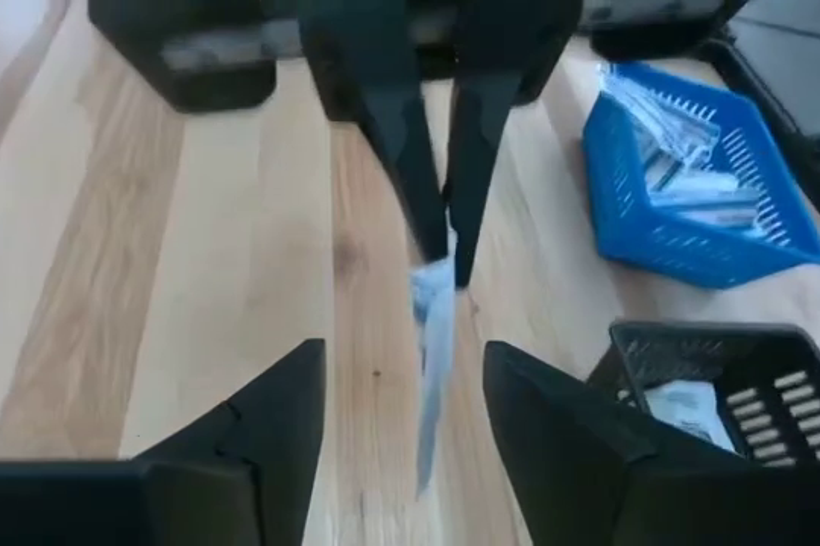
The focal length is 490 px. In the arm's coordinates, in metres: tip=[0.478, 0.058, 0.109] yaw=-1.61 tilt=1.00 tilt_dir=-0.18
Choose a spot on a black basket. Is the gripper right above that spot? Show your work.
Black basket: pixel (761, 363)
Going straight down, the gripper lands at: (325, 481)
Offset right in the image: about 0.211 m
Offset up in the image: about 0.057 m
Image right, in the arm's axes = (cos(yaw), sin(yaw)) = (cos(-1.61), sin(-1.61)) = (-0.039, -0.999)
Image up, in the arm's axes = (-sin(yaw), cos(yaw)) = (0.999, -0.039)
Move = offset right * image right + offset up * image up = 0.211 * (-0.039, -0.999) + 0.057 * (0.999, -0.039) = (0.049, -0.213) m
Target = tip + move = (0.478, 0.058) + (0.049, -0.213) = (0.527, -0.155) m
Length of the move = sqrt(0.049^2 + (-0.213)^2) = 0.219 m
Lined up (within 0.02 m)? 0.219 >= 0.02, so no
